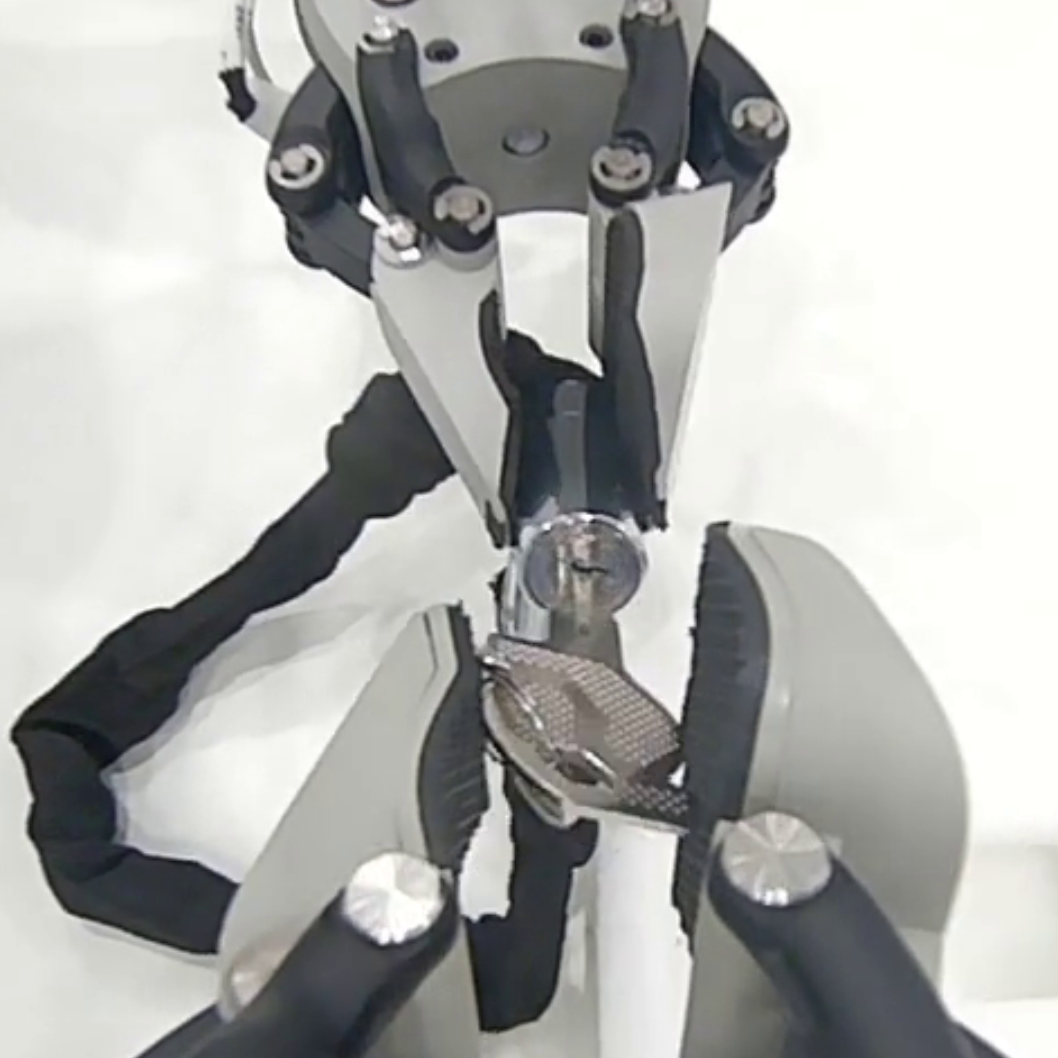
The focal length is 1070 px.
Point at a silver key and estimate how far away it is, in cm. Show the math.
Position in the image: (578, 746)
Endpoints: (563, 811), (603, 664)
Span in pixels = sqrt((603 - 563)^2 + (811 - 664)^2) = 152 px
Actual span ≈ 2.0 cm
Distance from the camera = focal length * actual span / span in pixels = 1070 * 2.0 / 152 = 14.1 cm
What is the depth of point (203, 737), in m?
0.316
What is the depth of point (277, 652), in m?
0.325
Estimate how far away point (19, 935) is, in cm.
29.3
